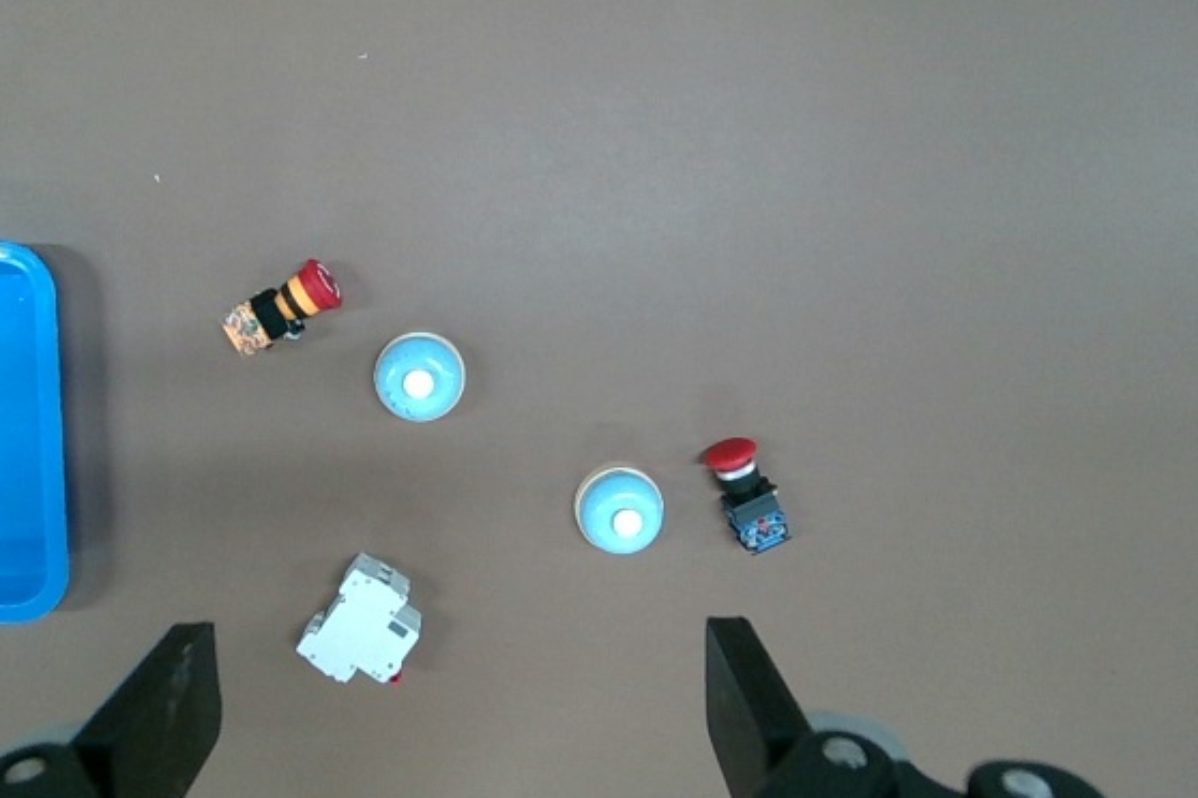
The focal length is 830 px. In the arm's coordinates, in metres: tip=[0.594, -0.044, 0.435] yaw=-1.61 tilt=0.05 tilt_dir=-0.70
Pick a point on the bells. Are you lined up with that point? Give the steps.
Bells: at (421, 380)
Going straight down, the gripper lands at: (475, 371)
Error right in the image ≈ -0.036 m
Error up in the image ≈ 0.000 m
Image right, in the arm's axes = (cos(yaw), sin(yaw)) = (cos(-1.61), sin(-1.61)) = (-0.039, -0.999)
Image up, in the arm's axes = (-sin(yaw), cos(yaw)) = (0.999, -0.039)
Move = error right · image right + error up · image up = -0.036 · (-0.039, -0.999) + 0.000 · (0.999, -0.039) = (0.001, 0.036) m
Target = tip + move = (0.594, -0.044) + (0.001, 0.036) = (0.595, -0.008) m
Length of the move = √(0.001² + 0.036²) = 0.036 m
Lined up (within 0.02 m)? 0.036 ≥ 0.02, so no
